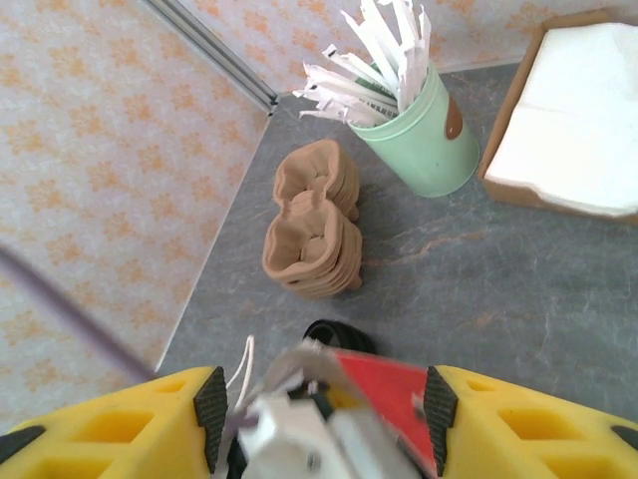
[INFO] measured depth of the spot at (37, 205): 63.2 centimeters
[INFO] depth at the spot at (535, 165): 39.8 centimeters
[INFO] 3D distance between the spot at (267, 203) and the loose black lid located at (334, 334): 34.5 centimeters
